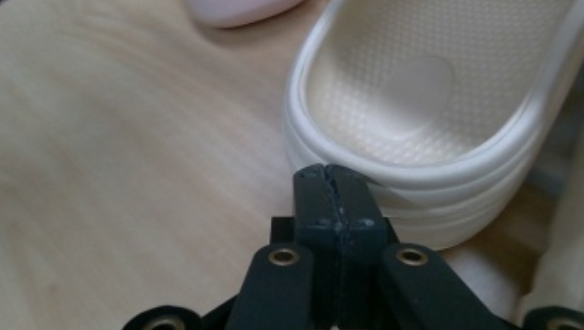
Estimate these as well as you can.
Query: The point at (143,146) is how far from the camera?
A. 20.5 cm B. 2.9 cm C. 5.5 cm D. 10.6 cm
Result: A. 20.5 cm
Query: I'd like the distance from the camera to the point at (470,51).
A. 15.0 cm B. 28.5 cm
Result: A. 15.0 cm
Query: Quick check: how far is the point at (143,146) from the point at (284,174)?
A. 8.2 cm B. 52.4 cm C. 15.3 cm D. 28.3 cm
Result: A. 8.2 cm
